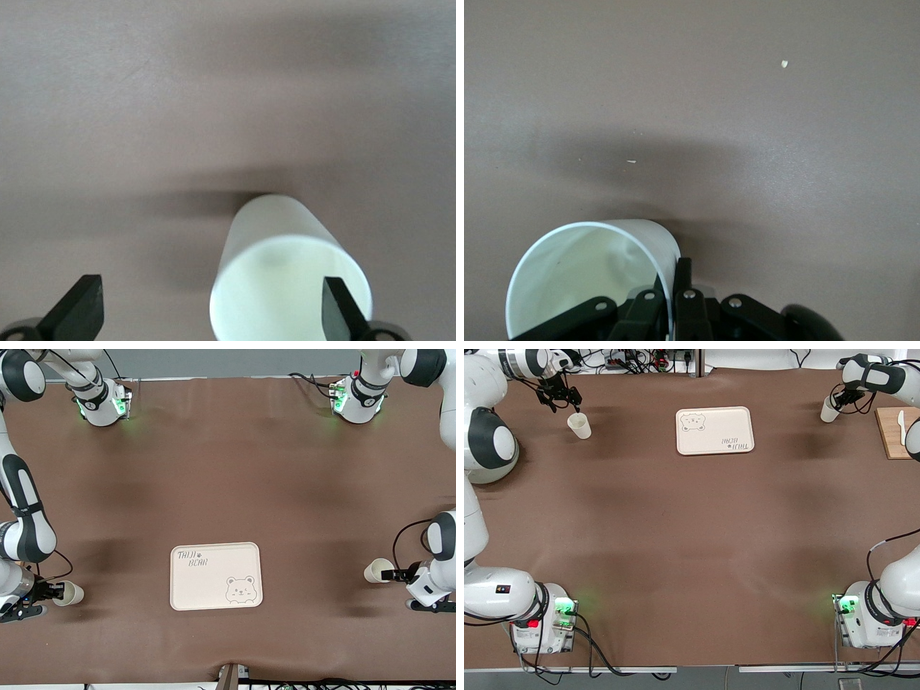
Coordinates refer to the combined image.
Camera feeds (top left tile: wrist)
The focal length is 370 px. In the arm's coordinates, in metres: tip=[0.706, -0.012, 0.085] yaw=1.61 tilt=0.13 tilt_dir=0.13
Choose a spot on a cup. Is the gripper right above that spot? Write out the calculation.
Cup: pixel (276, 329)
Spot straight below the gripper: (212, 290)
Error right in the picture ≈ 0.031 m
Error up in the picture ≈ -0.032 m
Picture right, in the arm's axes = (cos(yaw), sin(yaw)) = (cos(1.61), sin(1.61)) = (-0.039, 0.999)
Picture up, in the arm's axes = (-sin(yaw), cos(yaw)) = (-0.999, -0.039)
Move = error right · picture right + error up · picture up = 0.031 · (-0.039, 0.999) + (-0.032) · (-0.999, -0.039) = (0.031, 0.032) m
New position = tip + move = (0.706, -0.012) + (0.031, 0.032) = (0.737, 0.020) m
Distance to move = √(0.031² + 0.032²) = 0.045 m
Lined up (within 0.02 m)? 0.045 ≥ 0.02, so no
